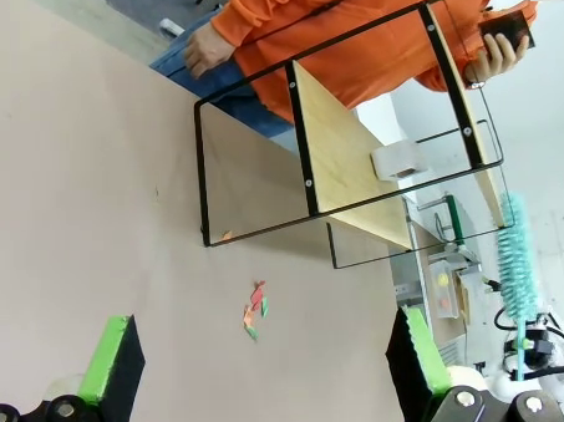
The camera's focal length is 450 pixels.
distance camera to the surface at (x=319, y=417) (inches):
26.8
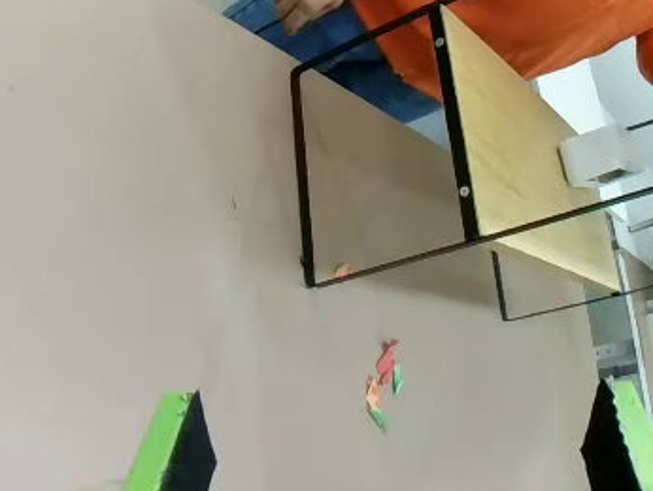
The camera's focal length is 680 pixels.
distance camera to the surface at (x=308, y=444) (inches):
20.2
